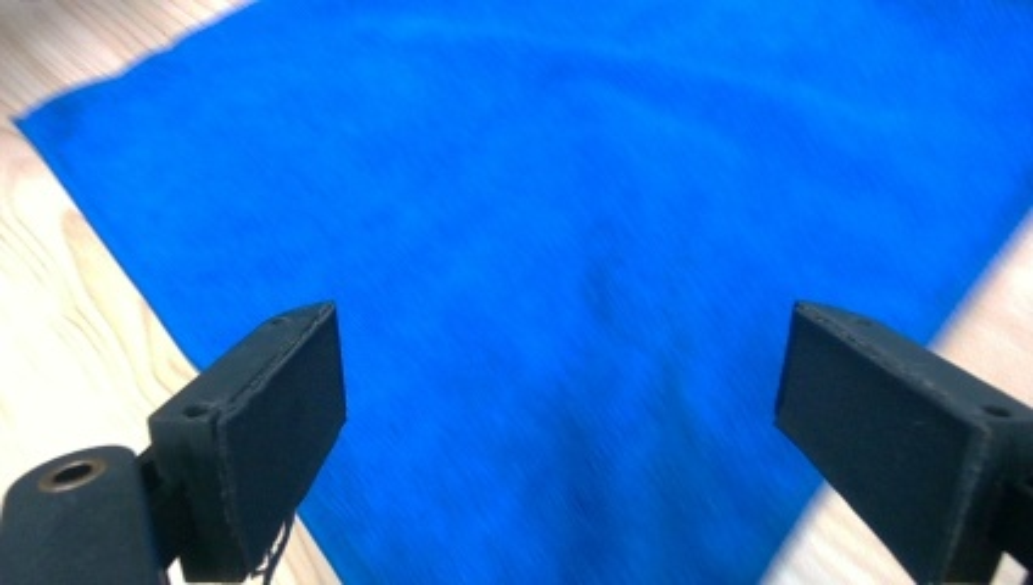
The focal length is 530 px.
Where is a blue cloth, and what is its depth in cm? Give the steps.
Pixel: (585, 244)
Edge pixels: (144, 292), (966, 292)
Apparent span = 966 − 144 = 822 px
True span ≈ 24.4 cm
Distance = focal length × true span ÷ apparent span = 530 × 24.4 ÷ 822 = 15.7 cm
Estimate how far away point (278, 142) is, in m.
0.19
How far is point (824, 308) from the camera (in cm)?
8.7
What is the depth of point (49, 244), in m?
0.18
